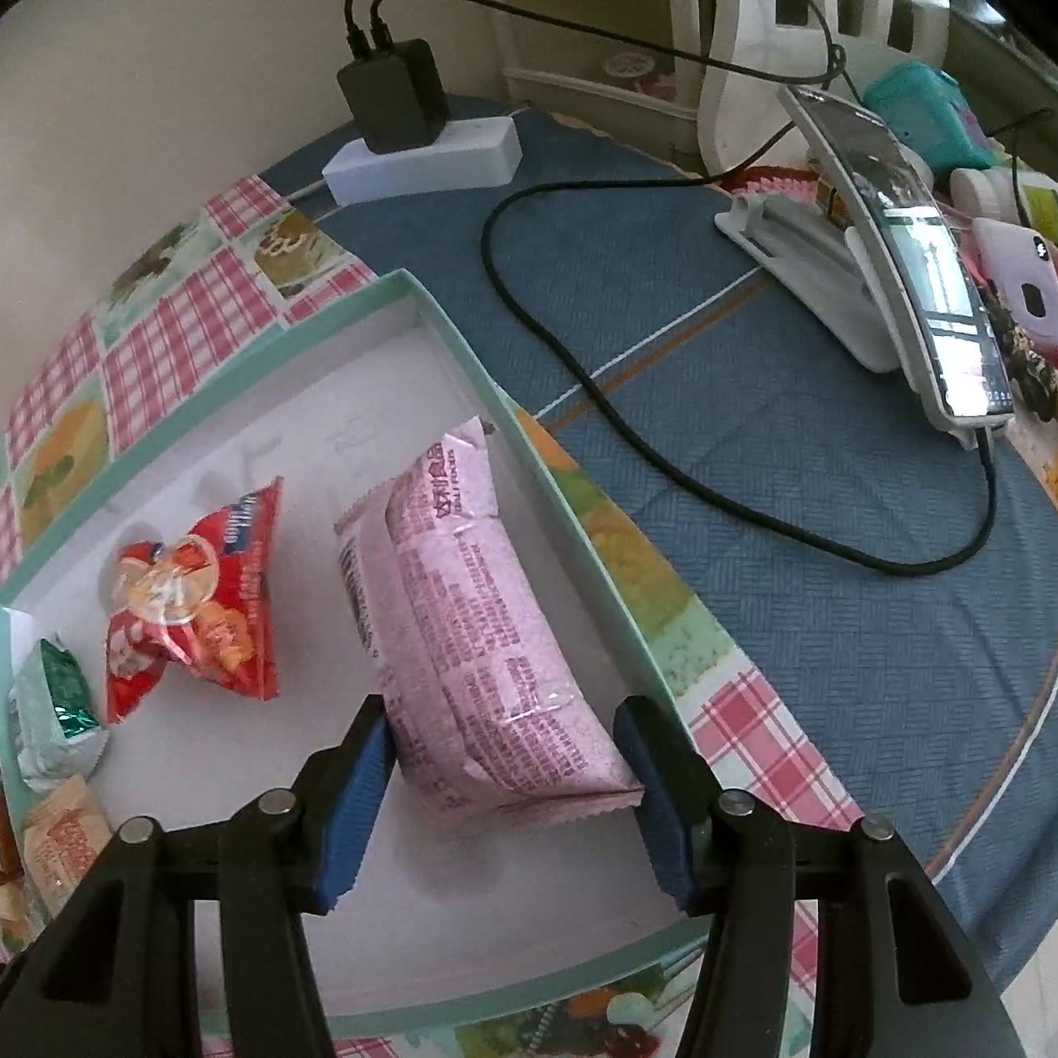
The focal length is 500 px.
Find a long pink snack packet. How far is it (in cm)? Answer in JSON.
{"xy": [477, 642], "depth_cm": 10.2}
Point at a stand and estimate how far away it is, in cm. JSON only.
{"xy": [821, 277], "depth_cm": 15.5}
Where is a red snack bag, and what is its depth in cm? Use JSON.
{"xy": [194, 602], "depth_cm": 12.6}
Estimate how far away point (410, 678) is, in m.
0.11
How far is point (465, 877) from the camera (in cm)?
12.4
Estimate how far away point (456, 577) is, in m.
0.11
